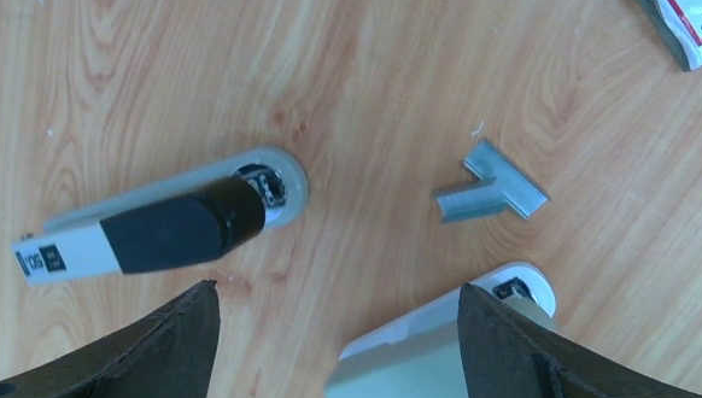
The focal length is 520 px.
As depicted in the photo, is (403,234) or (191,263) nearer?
(191,263)

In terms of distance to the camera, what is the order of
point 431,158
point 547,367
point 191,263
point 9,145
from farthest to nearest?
point 9,145 > point 431,158 > point 191,263 > point 547,367

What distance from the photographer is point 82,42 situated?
9.71 inches

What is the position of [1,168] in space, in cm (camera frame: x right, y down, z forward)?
(-19.1, -1.7, 28.2)

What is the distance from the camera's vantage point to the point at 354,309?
0.251 m

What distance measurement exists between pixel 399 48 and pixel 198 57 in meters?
0.090

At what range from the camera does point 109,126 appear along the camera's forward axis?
25.6 centimetres

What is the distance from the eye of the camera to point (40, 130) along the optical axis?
26.8cm

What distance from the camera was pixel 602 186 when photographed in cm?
20.6

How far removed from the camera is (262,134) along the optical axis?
23.7 centimetres

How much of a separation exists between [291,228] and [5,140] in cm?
16.5

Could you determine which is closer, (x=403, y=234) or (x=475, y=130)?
(x=475, y=130)

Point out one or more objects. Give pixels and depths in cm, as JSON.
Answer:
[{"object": "stapler", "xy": [164, 223], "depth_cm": 19.1}]

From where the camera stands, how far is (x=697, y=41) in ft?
0.573

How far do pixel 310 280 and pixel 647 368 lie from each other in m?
0.155

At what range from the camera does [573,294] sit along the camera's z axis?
221 millimetres

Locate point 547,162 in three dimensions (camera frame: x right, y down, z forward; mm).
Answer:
(77, -14, 209)

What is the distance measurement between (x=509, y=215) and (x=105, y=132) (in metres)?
0.196
